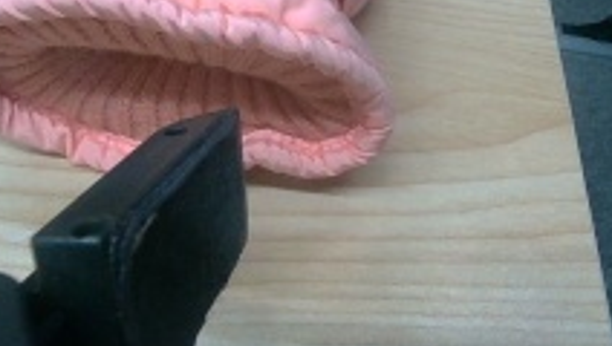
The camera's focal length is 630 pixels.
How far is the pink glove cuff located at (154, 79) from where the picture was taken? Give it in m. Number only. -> 0.149
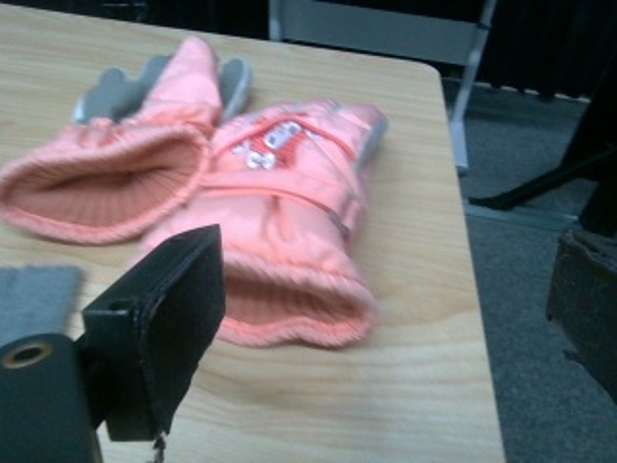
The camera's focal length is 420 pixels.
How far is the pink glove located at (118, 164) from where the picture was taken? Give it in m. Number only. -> 0.208
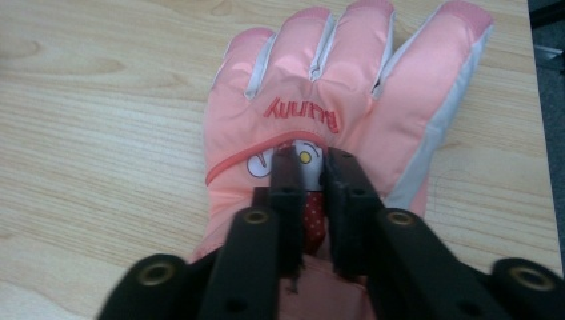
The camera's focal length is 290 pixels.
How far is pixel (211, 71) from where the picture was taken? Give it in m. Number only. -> 0.158
